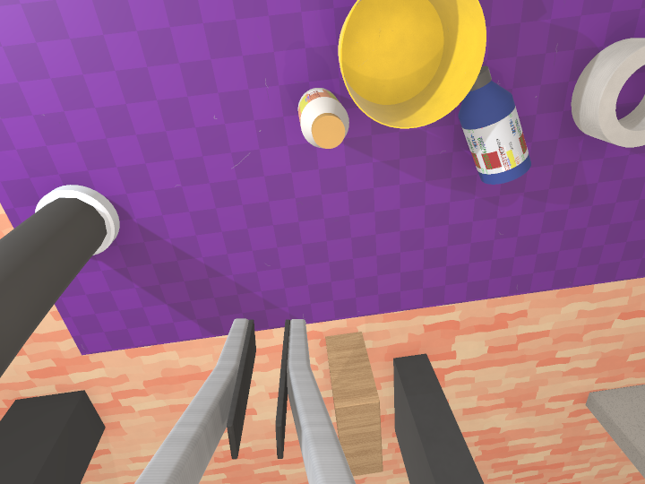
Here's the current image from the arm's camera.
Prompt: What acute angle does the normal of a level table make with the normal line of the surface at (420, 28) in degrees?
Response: 0 deg

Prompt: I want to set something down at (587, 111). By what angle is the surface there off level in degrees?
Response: 90 deg

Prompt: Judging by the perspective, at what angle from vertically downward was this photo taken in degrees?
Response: 29 deg

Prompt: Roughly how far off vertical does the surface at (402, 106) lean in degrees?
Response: 8 deg

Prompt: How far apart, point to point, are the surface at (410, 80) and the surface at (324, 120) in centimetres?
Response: 16cm

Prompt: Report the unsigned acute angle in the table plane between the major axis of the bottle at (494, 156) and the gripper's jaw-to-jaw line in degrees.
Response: 60 deg

